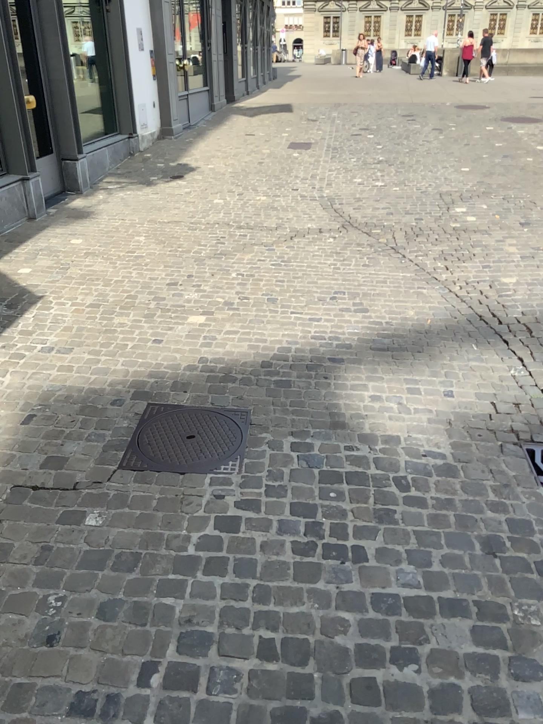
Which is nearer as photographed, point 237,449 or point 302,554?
point 302,554

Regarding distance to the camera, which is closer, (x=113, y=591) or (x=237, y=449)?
(x=113, y=591)

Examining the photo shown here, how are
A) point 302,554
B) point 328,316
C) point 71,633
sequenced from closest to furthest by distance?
point 71,633 → point 302,554 → point 328,316

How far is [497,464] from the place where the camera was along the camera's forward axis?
2559 millimetres

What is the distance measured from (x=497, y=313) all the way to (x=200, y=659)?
124 inches

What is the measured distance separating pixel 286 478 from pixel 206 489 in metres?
0.32

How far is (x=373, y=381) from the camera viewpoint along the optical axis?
3178 millimetres

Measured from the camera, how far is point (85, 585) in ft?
6.26

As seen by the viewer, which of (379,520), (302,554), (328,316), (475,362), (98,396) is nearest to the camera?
(302,554)

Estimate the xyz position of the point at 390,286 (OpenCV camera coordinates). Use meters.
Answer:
(0.90, -0.51, 4.48)

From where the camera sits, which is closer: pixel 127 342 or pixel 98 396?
pixel 98 396

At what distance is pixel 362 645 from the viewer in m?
1.74

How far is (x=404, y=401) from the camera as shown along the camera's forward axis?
3.00 meters

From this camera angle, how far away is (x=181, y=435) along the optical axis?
2.69m

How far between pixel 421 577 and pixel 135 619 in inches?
36.2

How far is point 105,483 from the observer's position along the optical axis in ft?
7.79

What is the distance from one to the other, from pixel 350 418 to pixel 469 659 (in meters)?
1.29

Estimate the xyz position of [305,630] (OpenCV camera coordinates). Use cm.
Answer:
(10, 82, 178)

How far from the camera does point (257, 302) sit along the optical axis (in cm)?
412

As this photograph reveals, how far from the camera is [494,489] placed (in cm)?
240

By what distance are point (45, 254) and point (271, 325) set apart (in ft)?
7.45

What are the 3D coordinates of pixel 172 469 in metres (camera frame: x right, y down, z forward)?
(-0.40, 0.48, 2.47)

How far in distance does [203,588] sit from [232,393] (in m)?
1.25
